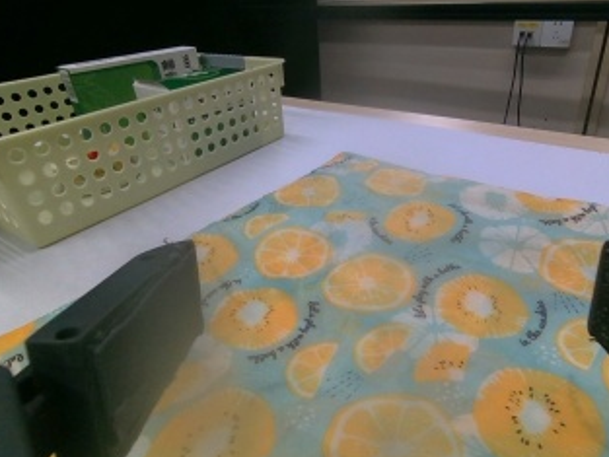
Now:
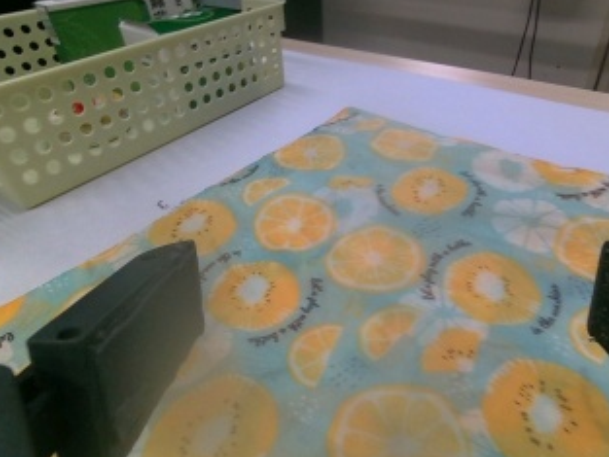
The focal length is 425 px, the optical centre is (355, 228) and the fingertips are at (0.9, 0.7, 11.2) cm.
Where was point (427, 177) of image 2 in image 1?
[417, 209]
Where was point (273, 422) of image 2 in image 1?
[271, 431]
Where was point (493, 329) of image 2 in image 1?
[482, 342]
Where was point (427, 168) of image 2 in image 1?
[417, 201]
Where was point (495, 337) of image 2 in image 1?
[484, 349]
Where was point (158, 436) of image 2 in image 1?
[159, 447]
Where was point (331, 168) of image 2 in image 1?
[327, 204]
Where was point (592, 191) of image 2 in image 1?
[572, 216]
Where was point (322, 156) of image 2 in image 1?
[318, 194]
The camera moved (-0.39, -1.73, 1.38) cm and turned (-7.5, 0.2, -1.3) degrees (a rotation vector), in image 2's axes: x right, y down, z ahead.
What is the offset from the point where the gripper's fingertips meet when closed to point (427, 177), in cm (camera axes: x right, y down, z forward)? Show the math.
Same point in image 1: (417, 209)
Lens distortion: small
Corrected for the turn = (417, 209) rotated by (7.5, -0.2, 1.3) degrees = (417, 154)
Parallax in y = 154 − 177 = -23 px
Pixels from centre = 154 − 228 = -74 px
Depth = (focal length × move down − pixels from centre × move ahead) / parallax = (425 × (-1.73) − (-74) × 1.38) / (-23) = (-735.25 − (-102.12)) / (-23) = -633.13 / (-23) = 27.5 cm
Right of the camera = (x − centre x) × depth / focal length = (427 − 355) × 27.5 / 425 = 4.7 cm
Down from the camera = (y − centre y) × depth / focal length = (177 − 228) × 27.5 / 425 = -3.3 cm
Offset = (right, down, depth) − fingertips = (4.7, -3.3, 27.5) − (0.9, 0.7, 11.2) = (3.8, -4.0, 16.3) cm
Between the fingers? no
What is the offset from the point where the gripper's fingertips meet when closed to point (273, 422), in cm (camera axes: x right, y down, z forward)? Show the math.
Same point in image 1: (271, 431)
Lens distortion: small
Corrected for the turn = (271, 431) rotated by (7.5, -0.2, 1.3) degrees = (270, 365)
Parallax in y = 365 − 422 = -57 px
Pixels from centre = 365 − 228 = 137 px
Depth = (focal length × move down − pixels from centre × move ahead) / parallax = (425 × (-1.73) − 137 × 1.38) / (-57) = (-735.25 − 189.06) / (-57) = -924.31 / (-57) = 16.2 cm
Right of the camera = (x − centre x) × depth / focal length = (273 − 355) × 16.2 / 425 = -3.1 cm
Down from the camera = (y − centre y) × depth / focal length = (422 − 228) × 16.2 / 425 = 7.4 cm
Offset = (right, down, depth) − fingertips = (-3.1, 7.4, 16.2) − (0.9, 0.7, 11.2) = (-4.0, 6.7, 5.0) cm
Between the fingers? no
